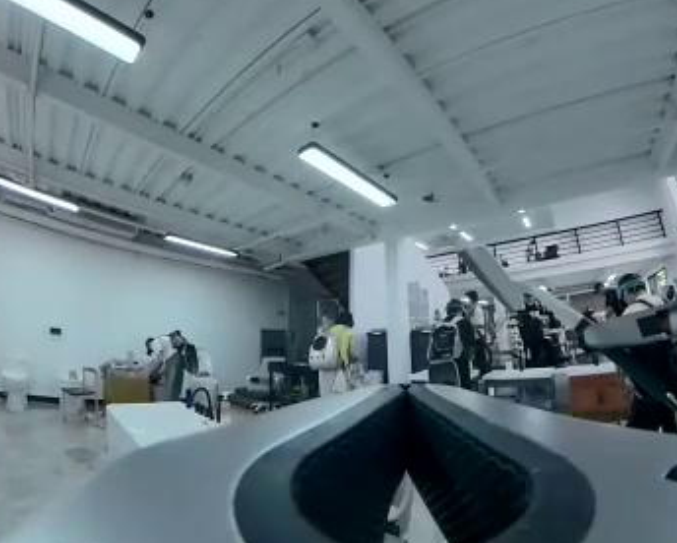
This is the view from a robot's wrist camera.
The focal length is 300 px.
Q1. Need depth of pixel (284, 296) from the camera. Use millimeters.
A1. 6373

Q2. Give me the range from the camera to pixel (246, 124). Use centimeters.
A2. 236.2

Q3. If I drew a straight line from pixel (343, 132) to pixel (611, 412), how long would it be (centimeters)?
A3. 361.6

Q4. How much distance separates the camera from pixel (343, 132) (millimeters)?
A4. 2418

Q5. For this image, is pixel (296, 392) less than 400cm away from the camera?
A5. no

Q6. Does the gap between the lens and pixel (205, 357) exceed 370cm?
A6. yes

